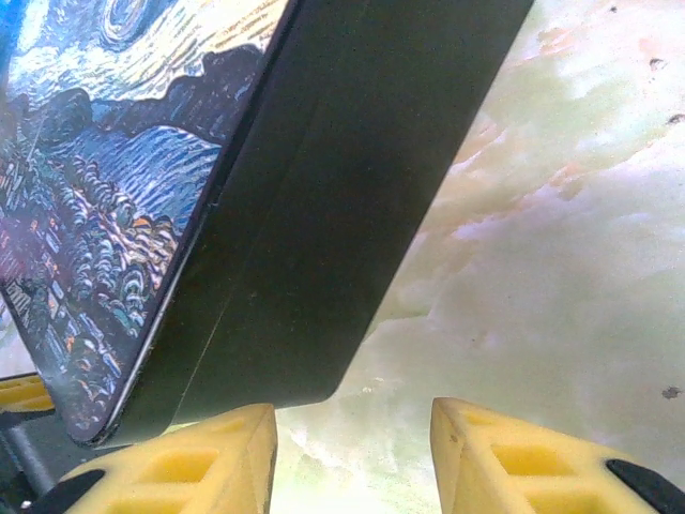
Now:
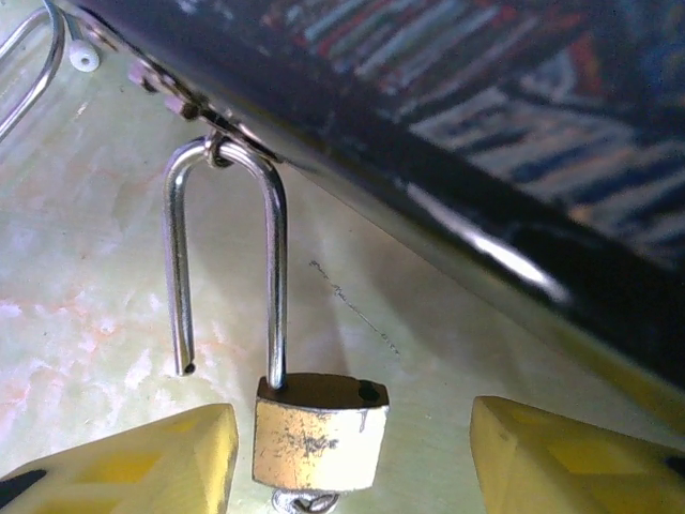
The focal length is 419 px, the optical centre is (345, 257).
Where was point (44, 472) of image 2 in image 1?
on the gripper
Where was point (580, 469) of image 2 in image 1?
on the gripper
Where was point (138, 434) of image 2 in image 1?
on the gripper
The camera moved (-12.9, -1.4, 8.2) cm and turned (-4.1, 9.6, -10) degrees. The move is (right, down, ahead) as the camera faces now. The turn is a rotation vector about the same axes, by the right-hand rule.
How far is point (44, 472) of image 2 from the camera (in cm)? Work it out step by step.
Same point in image 1: it moves with the camera, so can't triangulate
Estimated depth ≈ 6.4 cm
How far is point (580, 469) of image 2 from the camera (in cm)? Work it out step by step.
Same point in image 1: it moves with the camera, so can't triangulate
Estimated depth ≈ 6.6 cm
